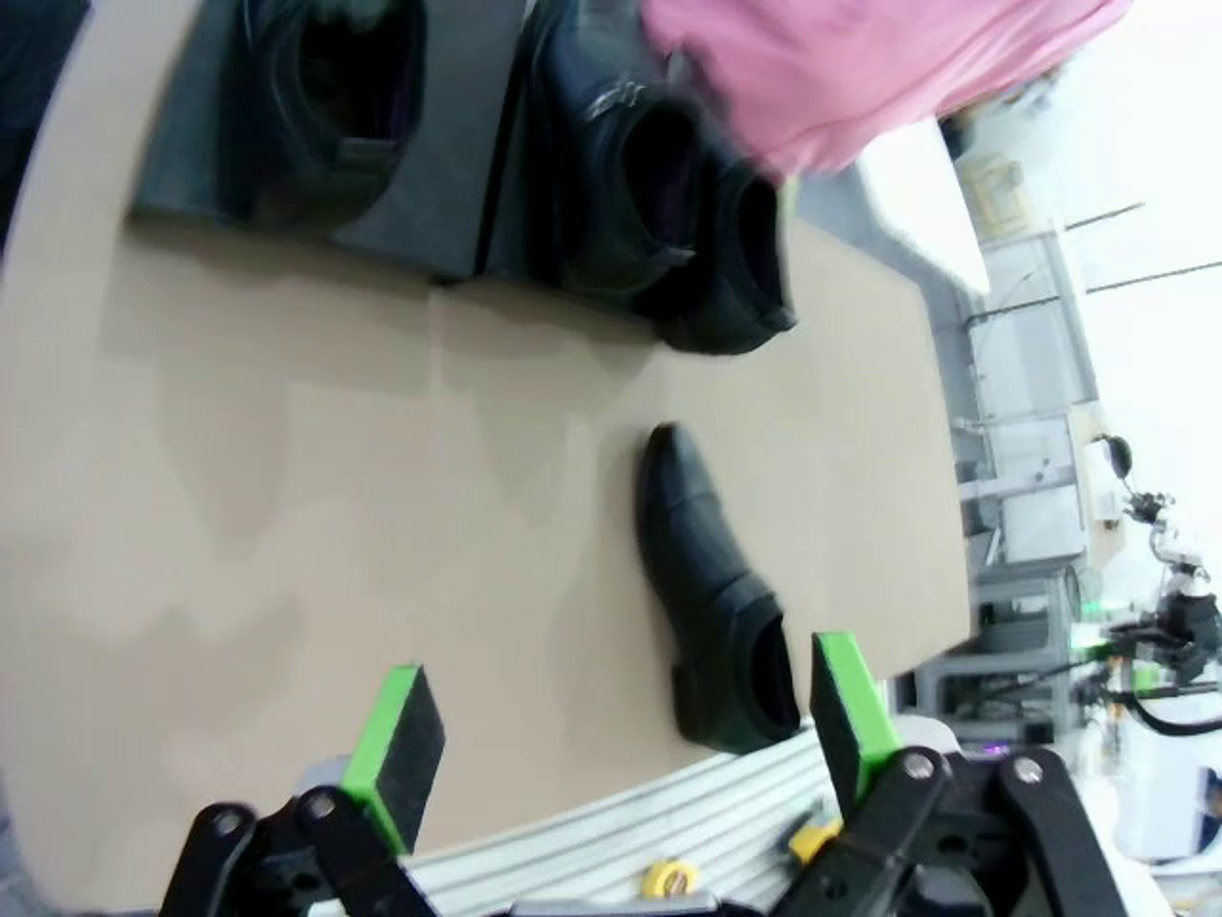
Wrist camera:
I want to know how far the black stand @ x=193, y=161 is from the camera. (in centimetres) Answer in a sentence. The depth of the black stand @ x=193, y=161 is 29.0 centimetres.
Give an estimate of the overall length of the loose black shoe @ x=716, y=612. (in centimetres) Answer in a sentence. Judging from the image, the loose black shoe @ x=716, y=612 is about 26.8 centimetres long.
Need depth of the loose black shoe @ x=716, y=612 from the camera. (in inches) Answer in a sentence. The camera sees the loose black shoe @ x=716, y=612 at a depth of 19.7 inches.
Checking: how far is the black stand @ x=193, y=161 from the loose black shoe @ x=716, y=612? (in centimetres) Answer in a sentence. Measured in 3D, the distance from the black stand @ x=193, y=161 to the loose black shoe @ x=716, y=612 is 45.0 centimetres.
